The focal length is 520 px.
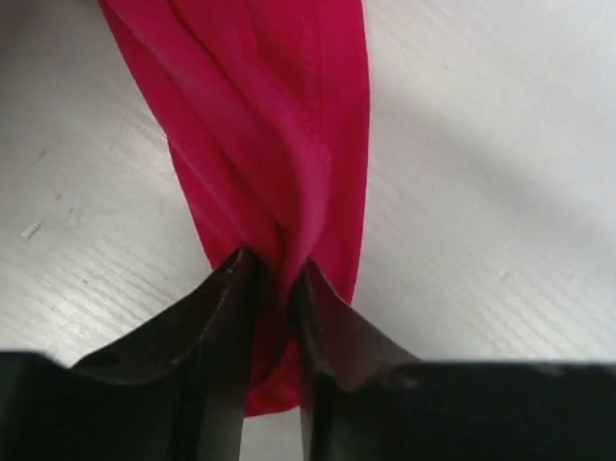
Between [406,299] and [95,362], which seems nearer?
[95,362]

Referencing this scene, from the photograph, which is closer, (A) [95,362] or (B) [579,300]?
(A) [95,362]

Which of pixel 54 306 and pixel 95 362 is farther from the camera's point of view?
pixel 54 306

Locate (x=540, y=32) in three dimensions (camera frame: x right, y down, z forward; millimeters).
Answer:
(68, -59, 151)

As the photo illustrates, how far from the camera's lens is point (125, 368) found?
69 millimetres

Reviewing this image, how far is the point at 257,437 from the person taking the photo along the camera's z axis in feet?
0.54

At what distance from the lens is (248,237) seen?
5.63 inches

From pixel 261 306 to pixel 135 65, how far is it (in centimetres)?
7.5

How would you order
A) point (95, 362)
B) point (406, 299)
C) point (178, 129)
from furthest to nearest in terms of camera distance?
point (406, 299)
point (178, 129)
point (95, 362)

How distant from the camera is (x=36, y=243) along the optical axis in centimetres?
14.9

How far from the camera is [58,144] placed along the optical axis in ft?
0.47

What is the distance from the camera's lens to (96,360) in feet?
0.24

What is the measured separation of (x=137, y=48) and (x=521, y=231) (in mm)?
125

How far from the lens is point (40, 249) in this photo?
14.9cm

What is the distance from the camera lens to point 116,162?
0.15 metres

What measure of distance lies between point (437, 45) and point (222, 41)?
0.204 ft

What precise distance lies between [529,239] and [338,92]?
2.94 inches

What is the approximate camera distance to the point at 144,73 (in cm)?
14.0

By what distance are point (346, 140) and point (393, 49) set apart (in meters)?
0.03

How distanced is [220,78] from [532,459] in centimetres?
12.4

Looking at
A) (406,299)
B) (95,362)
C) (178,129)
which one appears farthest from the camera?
(406,299)

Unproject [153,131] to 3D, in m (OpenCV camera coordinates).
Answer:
(-0.044, -0.029, 0.146)

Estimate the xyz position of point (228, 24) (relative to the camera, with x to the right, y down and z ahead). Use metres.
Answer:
(-0.021, -0.055, 0.135)
